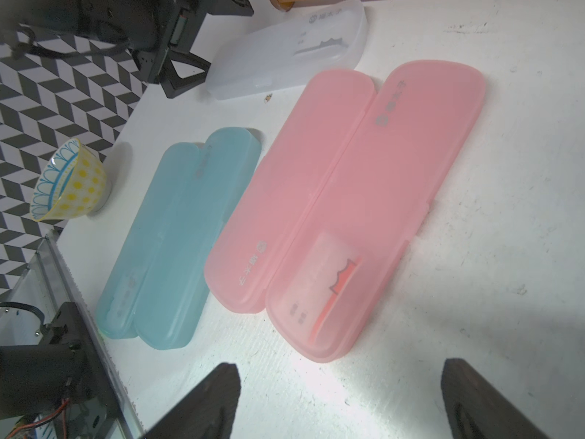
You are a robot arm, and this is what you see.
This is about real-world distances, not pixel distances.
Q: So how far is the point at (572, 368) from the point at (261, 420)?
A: roughly 17.9 cm
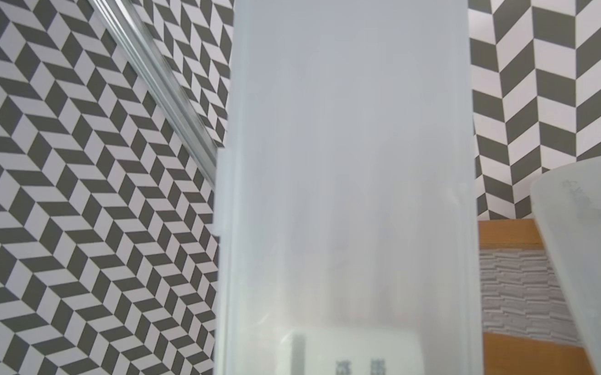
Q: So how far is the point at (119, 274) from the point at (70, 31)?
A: roughly 30.6 cm
